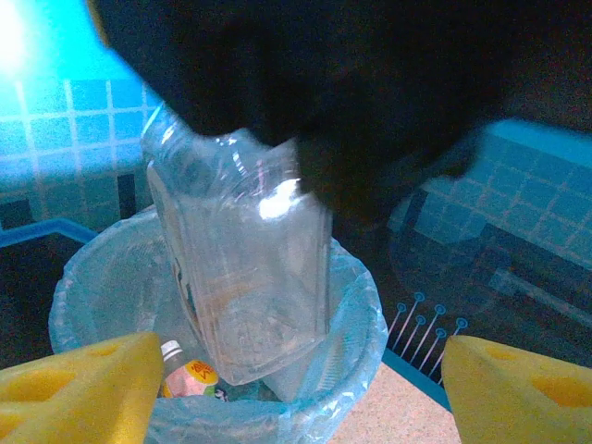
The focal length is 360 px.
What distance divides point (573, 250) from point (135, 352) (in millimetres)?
514

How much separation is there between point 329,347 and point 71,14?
381 mm

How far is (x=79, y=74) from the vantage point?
33.1 cm

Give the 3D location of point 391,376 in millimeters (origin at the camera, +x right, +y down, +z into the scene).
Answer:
(161, 261, 602)

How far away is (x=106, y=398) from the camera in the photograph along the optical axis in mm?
69

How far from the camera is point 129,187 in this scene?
0.425 m

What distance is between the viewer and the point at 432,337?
1.962 ft

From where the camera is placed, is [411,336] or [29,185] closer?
[29,185]

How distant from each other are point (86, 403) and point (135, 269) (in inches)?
13.37

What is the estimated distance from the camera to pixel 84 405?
0.203ft

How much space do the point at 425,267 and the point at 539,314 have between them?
16.1 centimetres

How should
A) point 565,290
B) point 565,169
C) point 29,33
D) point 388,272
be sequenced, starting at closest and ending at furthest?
point 29,33 < point 565,169 < point 565,290 < point 388,272

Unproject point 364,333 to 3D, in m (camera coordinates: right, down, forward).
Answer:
(0.057, 0.093, 0.298)

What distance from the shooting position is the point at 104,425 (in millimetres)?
68

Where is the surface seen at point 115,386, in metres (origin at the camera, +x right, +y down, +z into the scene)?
(-0.036, 0.033, 0.072)

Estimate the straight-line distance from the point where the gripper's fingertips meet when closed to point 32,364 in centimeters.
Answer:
5.8

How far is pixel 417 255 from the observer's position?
0.573m

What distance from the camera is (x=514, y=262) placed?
481 mm

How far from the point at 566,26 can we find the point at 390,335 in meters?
0.675

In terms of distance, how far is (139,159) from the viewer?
16.47 inches

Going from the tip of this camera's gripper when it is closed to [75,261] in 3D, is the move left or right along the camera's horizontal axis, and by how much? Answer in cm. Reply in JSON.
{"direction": "left", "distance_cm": 18.3}

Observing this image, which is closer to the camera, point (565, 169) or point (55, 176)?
point (55, 176)

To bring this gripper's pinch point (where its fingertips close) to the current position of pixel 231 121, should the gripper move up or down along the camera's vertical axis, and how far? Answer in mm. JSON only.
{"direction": "up", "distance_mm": 52}

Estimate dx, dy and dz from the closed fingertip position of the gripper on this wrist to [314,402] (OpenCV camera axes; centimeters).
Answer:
(1.1, 8.3, 13.8)

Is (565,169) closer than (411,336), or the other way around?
(565,169)

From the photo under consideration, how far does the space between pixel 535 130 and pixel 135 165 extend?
472mm

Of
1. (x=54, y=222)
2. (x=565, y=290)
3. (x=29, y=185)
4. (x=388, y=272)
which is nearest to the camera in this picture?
(x=29, y=185)
